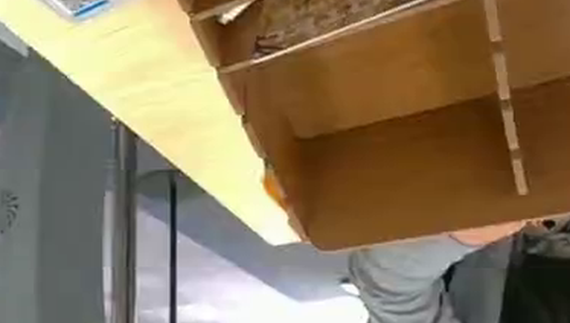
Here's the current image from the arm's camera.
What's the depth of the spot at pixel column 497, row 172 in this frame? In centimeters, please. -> 30.7 centimeters
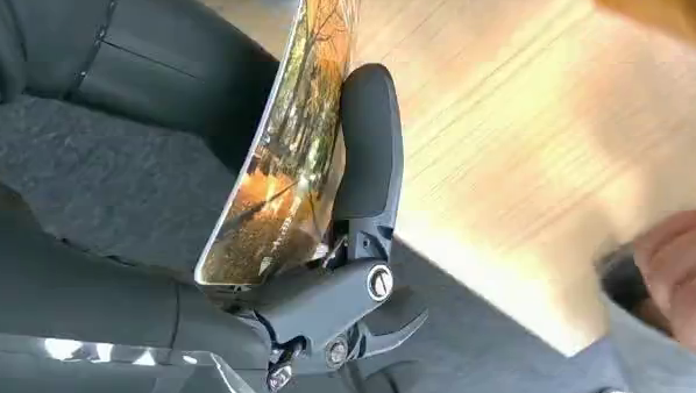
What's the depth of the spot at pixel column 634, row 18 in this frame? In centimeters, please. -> 17.0 centimeters
